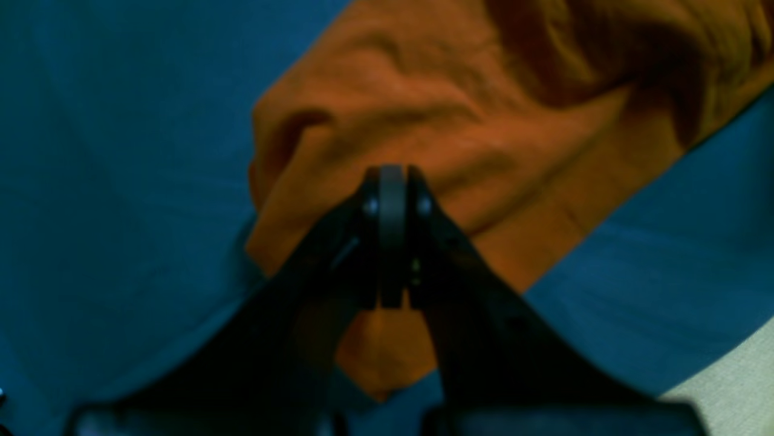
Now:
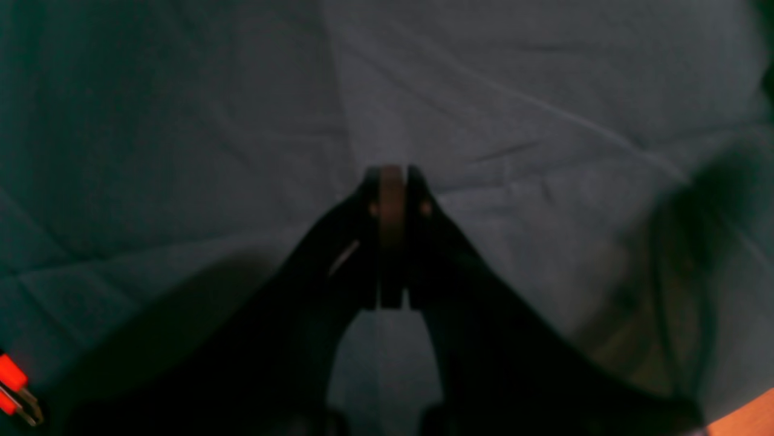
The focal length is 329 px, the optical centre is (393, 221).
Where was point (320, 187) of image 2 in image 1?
[175, 309]
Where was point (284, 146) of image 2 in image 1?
[141, 288]
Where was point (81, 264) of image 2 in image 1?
[64, 412]
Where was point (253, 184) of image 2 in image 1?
[134, 323]
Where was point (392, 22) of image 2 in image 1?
[169, 167]
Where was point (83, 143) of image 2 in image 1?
[34, 332]
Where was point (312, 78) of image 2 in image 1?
[137, 232]
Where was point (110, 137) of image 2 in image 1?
[45, 322]
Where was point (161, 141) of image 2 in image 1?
[72, 314]
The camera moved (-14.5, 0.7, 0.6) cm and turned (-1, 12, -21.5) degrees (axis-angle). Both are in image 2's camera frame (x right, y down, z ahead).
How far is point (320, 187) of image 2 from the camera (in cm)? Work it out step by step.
In image 1: (175, 309)
Lens distortion: small
Without the rotation = (175, 309) rotated by (1, -12, 21.5) degrees = (39, 203)
Disparity in x = 39 - 320 = -281 px
Pixels from centre = 39 - 393 = -354 px
Depth = (focal length * move right - pixels from centre * move ahead) / disparity = (329 * (-14.5) - (-354) * 0.6) / (-281) = (-4770.5 - (-212.4)) / (-281) = -4558.1 / (-281) = 16.2 cm
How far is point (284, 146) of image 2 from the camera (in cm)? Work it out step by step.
In image 1: (141, 288)
Lens distortion: small
Without the rotation = (141, 288) rotated by (1, -12, 21.5) degrees = (2, 163)
Disparity in x = 2 - 284 = -282 px
Pixels from centre = 2 - 393 = -391 px
Depth = (focal length * move right - pixels from centre * move ahead) / disparity = (329 * (-14.5) - (-391) * 0.6) / (-282) = (-4770.5 - (-234.6)) / (-282) = -4535.9 / (-282) = 16.1 cm
